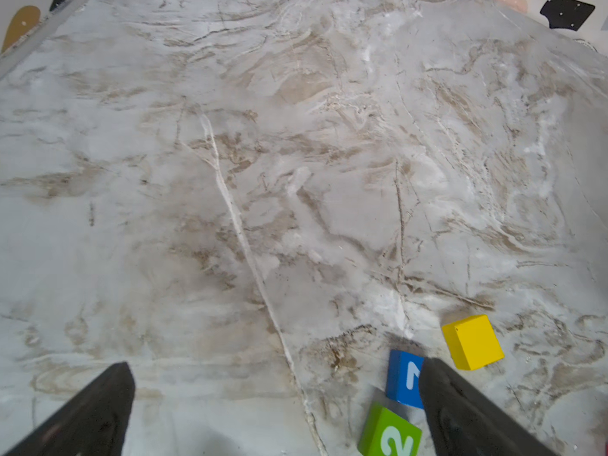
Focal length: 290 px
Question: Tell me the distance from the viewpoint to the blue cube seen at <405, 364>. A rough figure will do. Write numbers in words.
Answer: two hundred millimetres

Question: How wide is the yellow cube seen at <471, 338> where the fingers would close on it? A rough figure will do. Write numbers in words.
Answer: thirty-five millimetres

